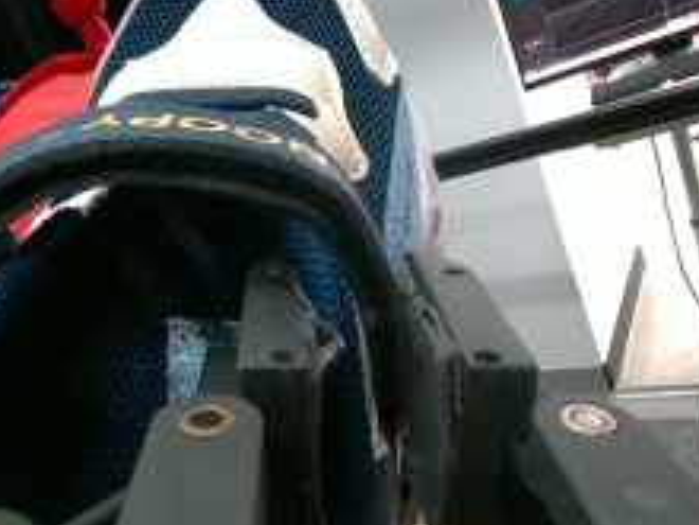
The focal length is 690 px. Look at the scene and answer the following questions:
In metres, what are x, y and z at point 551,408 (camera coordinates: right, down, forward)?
(0.021, 0.016, 0.075)

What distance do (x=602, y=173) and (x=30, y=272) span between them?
206.2cm

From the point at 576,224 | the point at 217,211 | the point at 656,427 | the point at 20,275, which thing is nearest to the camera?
the point at 20,275

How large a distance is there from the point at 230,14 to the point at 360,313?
0.294 ft

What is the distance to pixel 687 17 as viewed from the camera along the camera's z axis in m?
1.457

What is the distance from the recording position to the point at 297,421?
0.075 metres

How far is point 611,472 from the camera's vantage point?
6.4 cm

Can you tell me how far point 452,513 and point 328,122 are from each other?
0.077 metres

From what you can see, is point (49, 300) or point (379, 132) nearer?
point (49, 300)

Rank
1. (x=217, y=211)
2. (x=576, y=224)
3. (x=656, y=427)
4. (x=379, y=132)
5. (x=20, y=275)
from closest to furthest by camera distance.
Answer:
(x=20, y=275), (x=217, y=211), (x=379, y=132), (x=656, y=427), (x=576, y=224)

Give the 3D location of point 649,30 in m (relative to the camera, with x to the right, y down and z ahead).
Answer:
(0.619, -0.481, 1.482)

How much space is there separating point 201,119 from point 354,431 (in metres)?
0.046

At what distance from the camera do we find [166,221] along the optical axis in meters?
0.120

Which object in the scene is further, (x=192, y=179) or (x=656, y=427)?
(x=656, y=427)

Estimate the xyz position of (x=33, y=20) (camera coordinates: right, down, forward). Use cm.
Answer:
(-68.8, -52.6, 145.4)

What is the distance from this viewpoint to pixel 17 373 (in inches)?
4.09

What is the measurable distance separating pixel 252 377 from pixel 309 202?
0.026 m

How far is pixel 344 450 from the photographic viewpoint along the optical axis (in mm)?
93

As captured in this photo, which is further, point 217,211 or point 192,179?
point 217,211

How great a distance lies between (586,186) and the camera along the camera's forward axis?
187.8cm

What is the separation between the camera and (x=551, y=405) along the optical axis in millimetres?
76

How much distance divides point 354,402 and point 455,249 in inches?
67.94

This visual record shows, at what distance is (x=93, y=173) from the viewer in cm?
8.7
